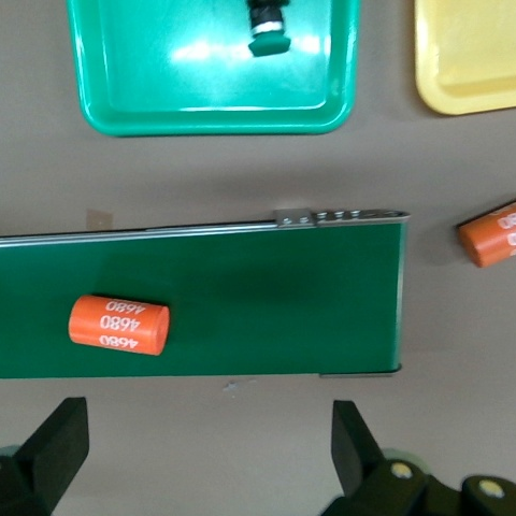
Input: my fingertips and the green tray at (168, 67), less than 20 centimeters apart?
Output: no
